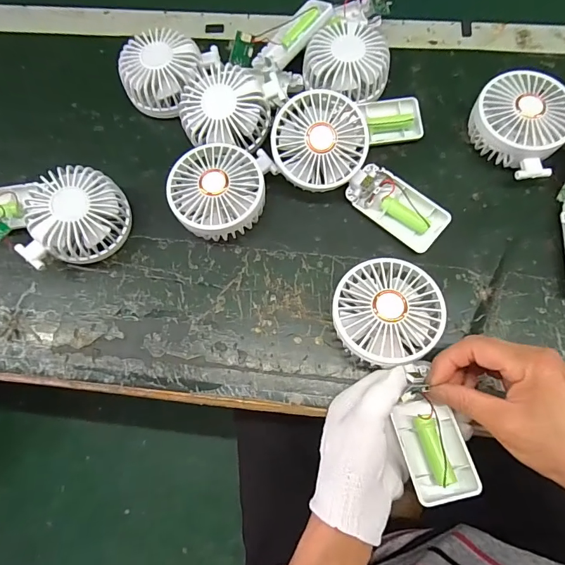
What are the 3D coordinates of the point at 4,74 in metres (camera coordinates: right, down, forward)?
(-0.332, -0.248, 0.479)

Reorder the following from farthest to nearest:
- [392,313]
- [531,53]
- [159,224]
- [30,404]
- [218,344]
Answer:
[30,404], [531,53], [159,224], [218,344], [392,313]

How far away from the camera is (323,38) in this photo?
410 mm

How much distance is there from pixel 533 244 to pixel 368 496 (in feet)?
0.900

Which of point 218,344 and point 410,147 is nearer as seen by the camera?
point 218,344

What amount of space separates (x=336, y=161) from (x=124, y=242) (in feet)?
0.715

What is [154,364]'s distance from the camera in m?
0.361

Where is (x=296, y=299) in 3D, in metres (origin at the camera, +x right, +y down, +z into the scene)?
(0.013, 0.016, 0.371)

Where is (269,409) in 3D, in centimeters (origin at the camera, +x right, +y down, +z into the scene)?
(-1.1, 10.9, 34.6)

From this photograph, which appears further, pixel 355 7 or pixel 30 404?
pixel 30 404

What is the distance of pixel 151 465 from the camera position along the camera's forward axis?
105.2 cm

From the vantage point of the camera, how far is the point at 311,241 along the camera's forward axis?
0.388 meters

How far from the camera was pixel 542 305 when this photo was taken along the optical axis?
35.9 cm

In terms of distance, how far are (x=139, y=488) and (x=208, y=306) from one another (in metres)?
0.903

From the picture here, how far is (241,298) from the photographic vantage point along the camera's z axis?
1.229 ft

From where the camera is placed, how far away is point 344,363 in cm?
35.3

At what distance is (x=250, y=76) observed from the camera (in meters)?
0.393

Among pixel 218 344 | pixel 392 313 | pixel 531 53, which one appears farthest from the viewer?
pixel 531 53

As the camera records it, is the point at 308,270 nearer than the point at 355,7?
Yes

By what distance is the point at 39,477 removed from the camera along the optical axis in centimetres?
106.5

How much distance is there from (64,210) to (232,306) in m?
0.171

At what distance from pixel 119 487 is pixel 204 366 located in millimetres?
922

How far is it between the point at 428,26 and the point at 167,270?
0.405 m
